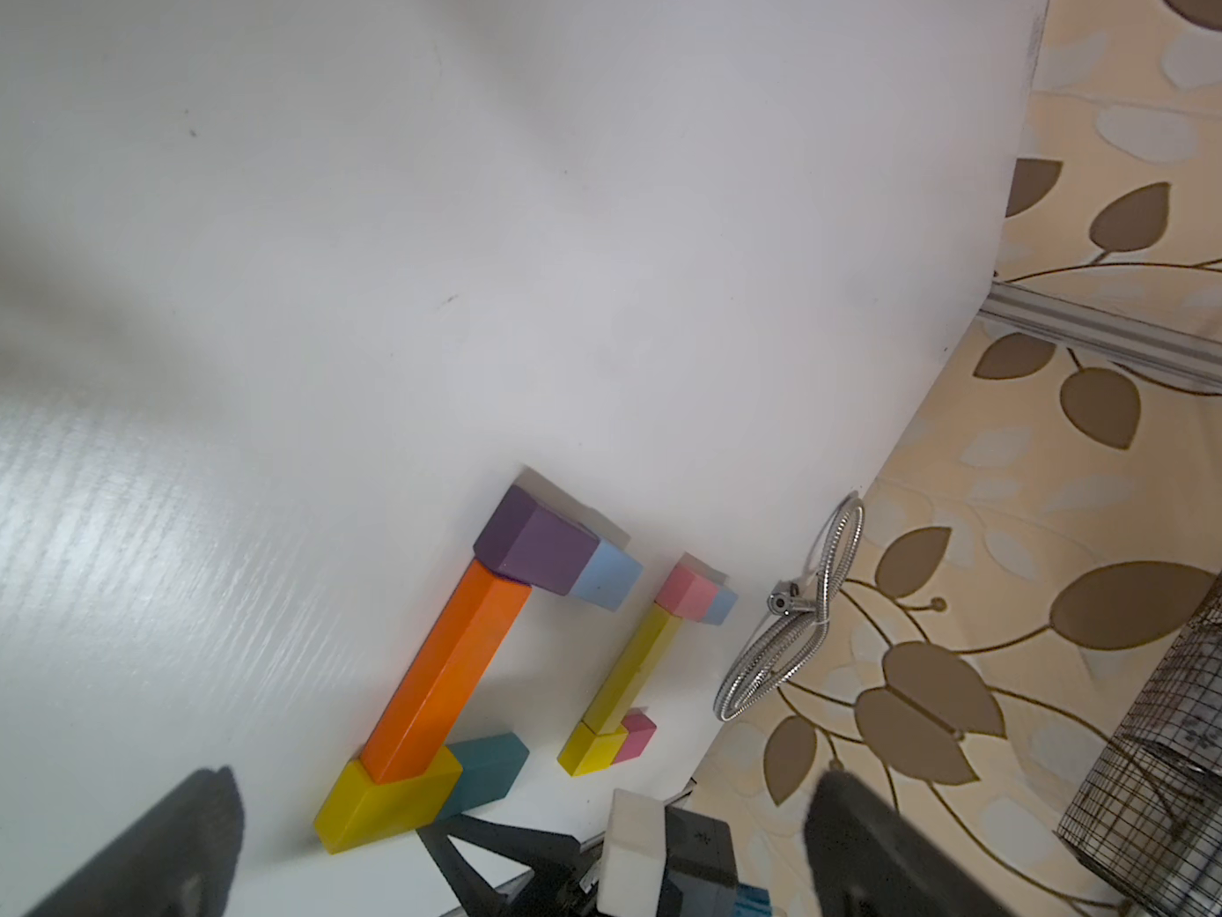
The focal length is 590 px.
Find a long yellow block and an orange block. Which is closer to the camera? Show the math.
Long yellow block: at (658, 625), depth ≈ 38.1 cm
Orange block: at (488, 599), depth ≈ 22.7 cm
Compare the depths: 22.7 < 38.1
Closer: orange block
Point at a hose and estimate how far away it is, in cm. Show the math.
Location: (769, 658)
Opposite edges: (745, 710), (861, 504)
Apparent span = √((861 - 745)² + (710 - 504)²) = 236 px
Real span ≈ 26.8 cm
Distance from the camera = focal length × real span / apparent span = 590 × 26.8 / 236 = 67.0 cm
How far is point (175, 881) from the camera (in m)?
0.079
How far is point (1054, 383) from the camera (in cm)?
72.3
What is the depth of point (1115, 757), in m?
0.598
